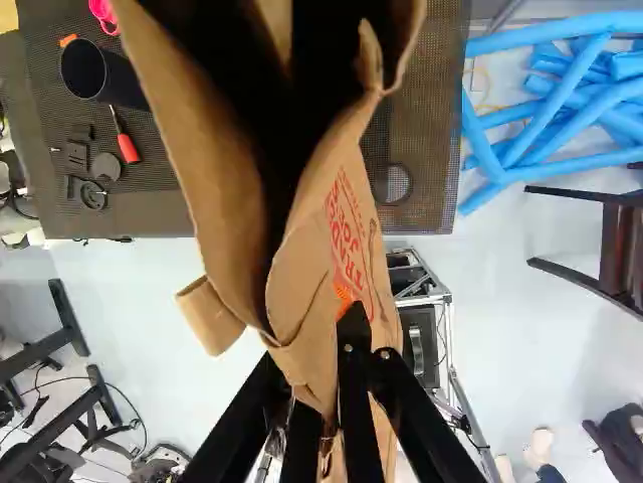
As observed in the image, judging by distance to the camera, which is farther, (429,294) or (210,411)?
(210,411)

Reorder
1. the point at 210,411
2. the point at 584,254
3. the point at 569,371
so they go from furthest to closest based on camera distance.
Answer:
1. the point at 210,411
2. the point at 569,371
3. the point at 584,254

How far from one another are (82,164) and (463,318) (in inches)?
64.14

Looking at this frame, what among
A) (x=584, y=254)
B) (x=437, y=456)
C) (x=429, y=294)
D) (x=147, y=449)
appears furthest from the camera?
(x=147, y=449)

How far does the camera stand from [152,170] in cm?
58.0

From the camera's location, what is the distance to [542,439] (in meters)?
1.456

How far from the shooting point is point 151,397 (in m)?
1.791

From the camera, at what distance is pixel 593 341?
1.278m

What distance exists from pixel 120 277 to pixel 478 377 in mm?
2276

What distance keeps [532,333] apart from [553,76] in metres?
1.207

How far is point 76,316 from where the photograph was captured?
1637 mm

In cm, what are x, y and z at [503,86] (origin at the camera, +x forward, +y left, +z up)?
(97.4, -70.6, 67.8)

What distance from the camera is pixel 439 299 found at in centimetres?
68.1

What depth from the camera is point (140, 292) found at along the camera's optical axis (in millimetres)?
1514

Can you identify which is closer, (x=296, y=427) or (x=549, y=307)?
(x=296, y=427)

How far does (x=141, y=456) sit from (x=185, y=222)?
2591mm

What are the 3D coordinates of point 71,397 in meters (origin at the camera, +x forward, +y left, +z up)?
(1.850, 2.088, -1.177)

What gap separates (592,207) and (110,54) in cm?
170.6

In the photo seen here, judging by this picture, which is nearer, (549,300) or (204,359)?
(549,300)

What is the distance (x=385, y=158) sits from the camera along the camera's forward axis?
52.0 centimetres

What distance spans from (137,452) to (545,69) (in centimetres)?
359.1

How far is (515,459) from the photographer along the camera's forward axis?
157.5cm

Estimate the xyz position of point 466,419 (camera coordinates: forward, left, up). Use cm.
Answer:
(59.6, -33.7, -41.9)
